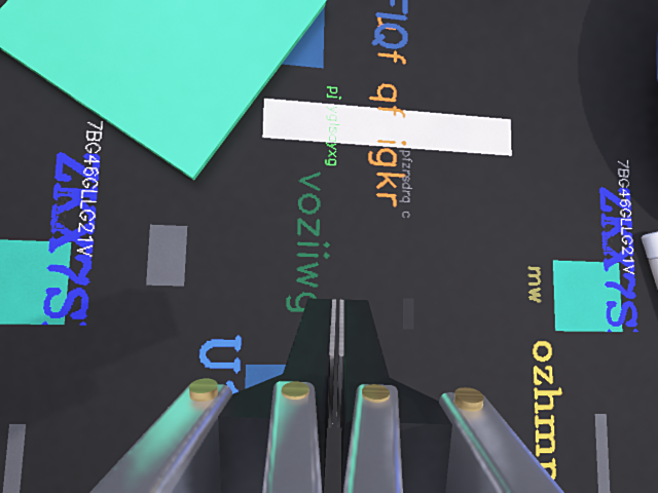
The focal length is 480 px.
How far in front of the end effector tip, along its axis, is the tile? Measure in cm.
10.0 cm
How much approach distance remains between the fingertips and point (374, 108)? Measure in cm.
11.7 cm
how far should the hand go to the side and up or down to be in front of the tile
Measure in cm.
left by 7.8 cm and up by 7.8 cm
